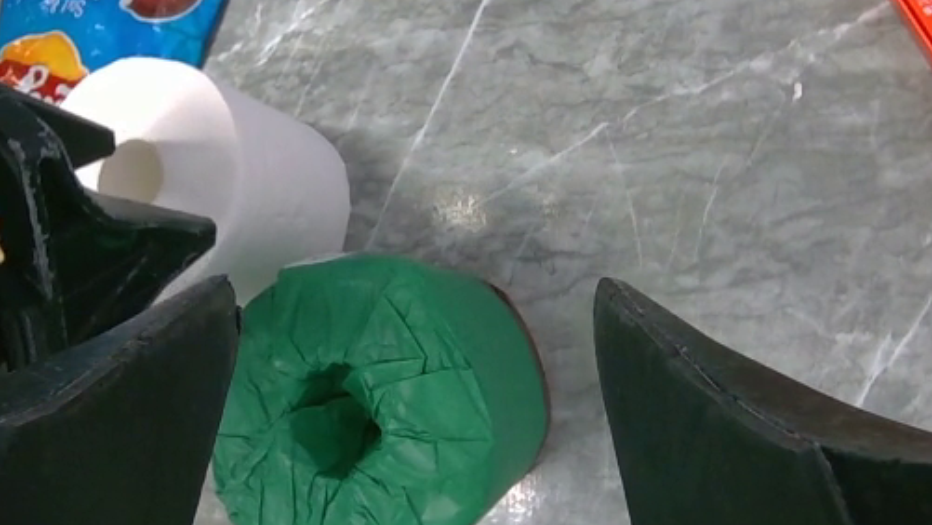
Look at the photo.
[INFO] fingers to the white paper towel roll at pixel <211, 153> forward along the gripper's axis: 0.13 m
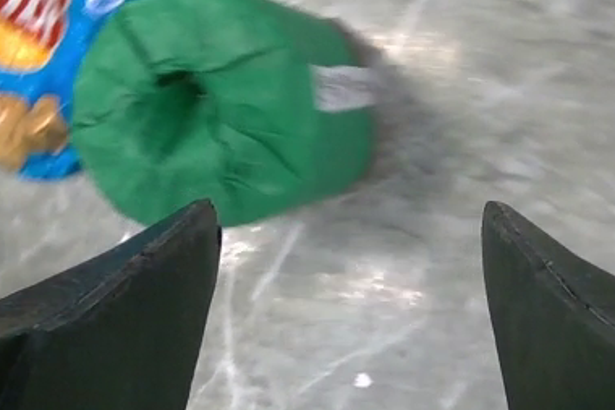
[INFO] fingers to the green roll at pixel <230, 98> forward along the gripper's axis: 0.09 m
